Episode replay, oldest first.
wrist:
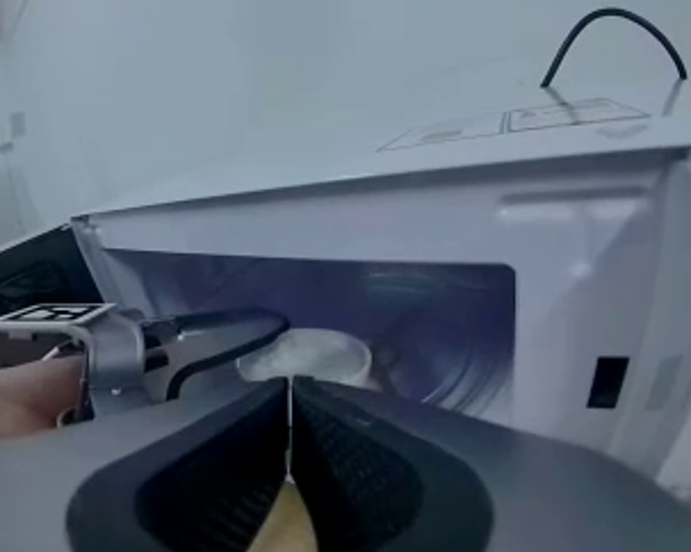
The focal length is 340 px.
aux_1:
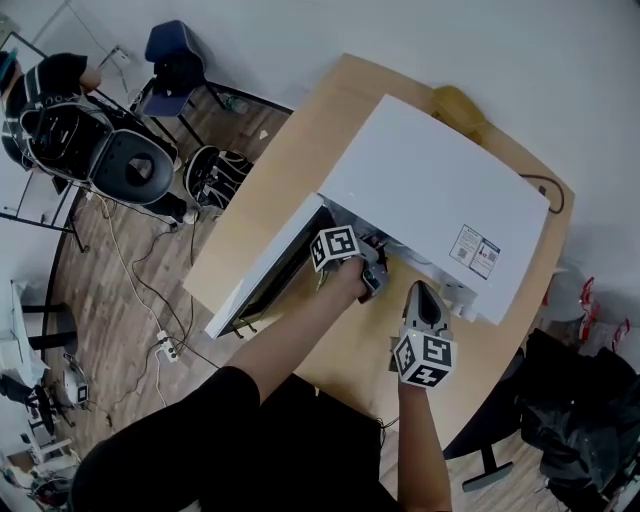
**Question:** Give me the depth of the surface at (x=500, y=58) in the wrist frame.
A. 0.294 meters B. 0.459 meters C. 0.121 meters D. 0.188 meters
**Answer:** B.

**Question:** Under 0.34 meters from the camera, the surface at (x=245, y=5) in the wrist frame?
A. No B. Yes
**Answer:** A.

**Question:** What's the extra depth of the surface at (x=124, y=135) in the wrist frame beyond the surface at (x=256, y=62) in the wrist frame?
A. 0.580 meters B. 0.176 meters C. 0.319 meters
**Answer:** C.

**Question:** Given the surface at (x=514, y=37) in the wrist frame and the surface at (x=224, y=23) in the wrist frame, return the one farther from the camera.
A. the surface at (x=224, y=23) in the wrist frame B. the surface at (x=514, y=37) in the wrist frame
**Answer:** A.

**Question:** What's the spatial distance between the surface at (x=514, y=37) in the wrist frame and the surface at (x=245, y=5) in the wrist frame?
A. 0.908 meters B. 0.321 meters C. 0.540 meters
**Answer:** C.

